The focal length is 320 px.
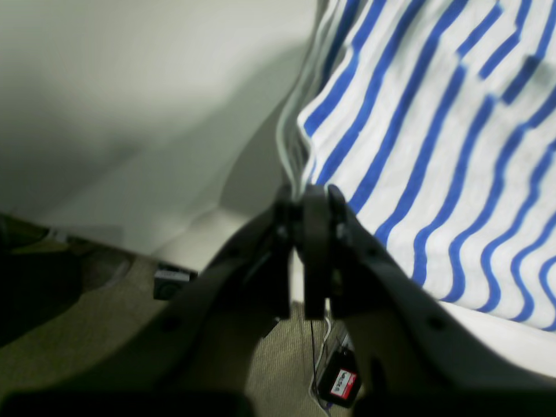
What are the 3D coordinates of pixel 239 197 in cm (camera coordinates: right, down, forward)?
(-1.9, -0.6, 15.8)

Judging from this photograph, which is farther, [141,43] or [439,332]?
[141,43]

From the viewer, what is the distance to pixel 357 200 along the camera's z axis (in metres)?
0.153

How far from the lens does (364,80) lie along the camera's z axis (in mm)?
153

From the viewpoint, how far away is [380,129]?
156 millimetres

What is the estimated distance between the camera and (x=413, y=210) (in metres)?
0.159

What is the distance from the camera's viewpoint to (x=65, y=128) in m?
0.158

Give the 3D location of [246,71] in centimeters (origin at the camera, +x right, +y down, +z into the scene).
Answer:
(-1.5, -6.6, 15.5)

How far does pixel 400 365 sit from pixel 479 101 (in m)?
0.154

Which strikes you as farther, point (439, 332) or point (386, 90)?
point (386, 90)

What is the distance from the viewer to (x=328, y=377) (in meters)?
0.879

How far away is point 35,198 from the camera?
160 millimetres

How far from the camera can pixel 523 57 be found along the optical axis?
0.157 metres

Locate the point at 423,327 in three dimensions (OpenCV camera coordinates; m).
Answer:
(0.028, 0.023, 0.058)

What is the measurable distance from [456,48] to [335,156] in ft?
0.276

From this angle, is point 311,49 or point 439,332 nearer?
point 439,332

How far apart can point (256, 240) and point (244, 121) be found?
0.086 m

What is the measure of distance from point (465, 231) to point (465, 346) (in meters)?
0.132

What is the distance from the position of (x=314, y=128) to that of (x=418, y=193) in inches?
2.53

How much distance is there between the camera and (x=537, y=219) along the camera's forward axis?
0.558 feet
